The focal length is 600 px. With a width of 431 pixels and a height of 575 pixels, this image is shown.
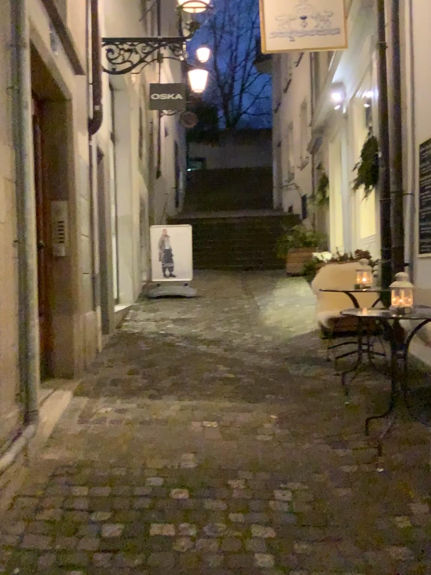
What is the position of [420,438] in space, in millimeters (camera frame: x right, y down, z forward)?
(1135, 832, 3376)

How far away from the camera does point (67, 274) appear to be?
4.49 m

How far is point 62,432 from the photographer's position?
3379 mm

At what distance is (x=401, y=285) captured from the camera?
11.0 ft

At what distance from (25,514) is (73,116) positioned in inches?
118

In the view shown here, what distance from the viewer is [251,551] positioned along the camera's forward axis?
2277mm

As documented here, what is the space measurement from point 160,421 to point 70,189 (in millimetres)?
1905

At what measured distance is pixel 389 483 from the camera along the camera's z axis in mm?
2873

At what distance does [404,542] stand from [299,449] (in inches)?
37.1

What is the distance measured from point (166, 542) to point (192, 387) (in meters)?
2.08

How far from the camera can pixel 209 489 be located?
276 centimetres

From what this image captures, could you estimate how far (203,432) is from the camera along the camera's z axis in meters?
3.47

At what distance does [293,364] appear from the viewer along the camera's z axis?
16.4ft

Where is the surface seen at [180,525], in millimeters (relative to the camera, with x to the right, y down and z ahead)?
(-140, 956, 2428)

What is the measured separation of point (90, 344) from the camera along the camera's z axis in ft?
16.2

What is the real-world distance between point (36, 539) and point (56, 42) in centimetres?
297

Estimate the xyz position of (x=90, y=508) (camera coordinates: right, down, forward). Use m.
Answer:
(-0.53, 0.93, 2.53)

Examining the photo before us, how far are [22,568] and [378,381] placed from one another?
2961mm
